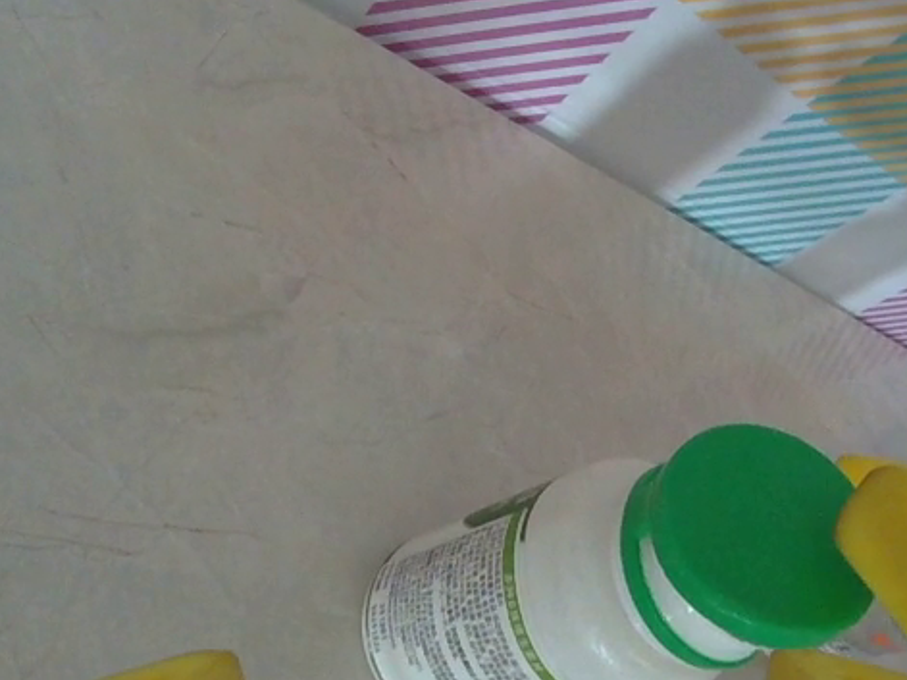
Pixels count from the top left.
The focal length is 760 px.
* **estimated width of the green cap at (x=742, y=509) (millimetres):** 38
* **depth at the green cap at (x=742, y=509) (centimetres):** 12.6
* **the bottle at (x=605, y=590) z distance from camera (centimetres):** 13.5
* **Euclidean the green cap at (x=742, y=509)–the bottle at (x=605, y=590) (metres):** 0.028
